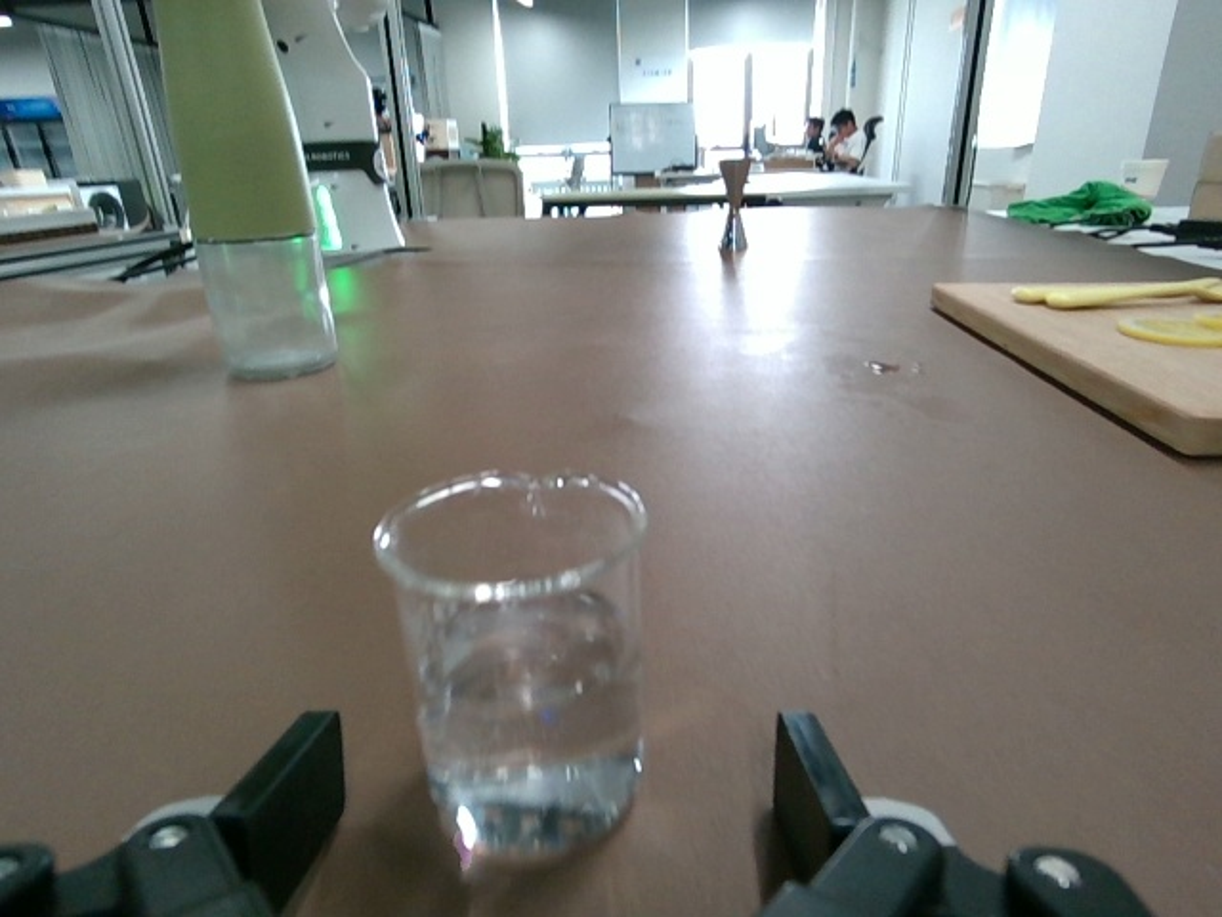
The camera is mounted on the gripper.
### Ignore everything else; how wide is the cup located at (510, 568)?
4.6cm

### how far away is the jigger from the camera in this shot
88.0cm

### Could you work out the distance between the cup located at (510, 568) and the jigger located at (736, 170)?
82.3cm

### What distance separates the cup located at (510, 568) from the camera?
16.5cm

